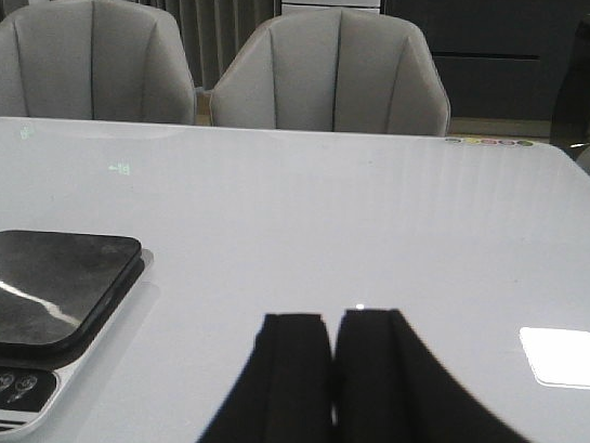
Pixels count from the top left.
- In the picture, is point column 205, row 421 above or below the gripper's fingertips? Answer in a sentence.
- Point column 205, row 421 appears below the gripper's fingertips in the picture.
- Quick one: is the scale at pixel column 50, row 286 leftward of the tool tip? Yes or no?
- Yes.
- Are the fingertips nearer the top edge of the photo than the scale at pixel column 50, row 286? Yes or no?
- No.
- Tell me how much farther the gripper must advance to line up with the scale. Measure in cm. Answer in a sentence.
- To be level with the scale, the gripper must still advance 24.4 cm.
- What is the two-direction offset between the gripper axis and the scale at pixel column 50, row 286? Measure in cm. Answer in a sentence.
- The sideways and vertical offset from the gripper's axis to the scale at pixel column 50, row 286 is 20.0 cm to the left and 12.0 cm down.
